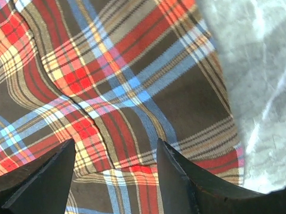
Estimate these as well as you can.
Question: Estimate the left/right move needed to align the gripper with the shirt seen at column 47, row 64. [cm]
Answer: left 6.0

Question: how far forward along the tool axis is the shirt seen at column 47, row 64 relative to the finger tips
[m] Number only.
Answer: 0.080

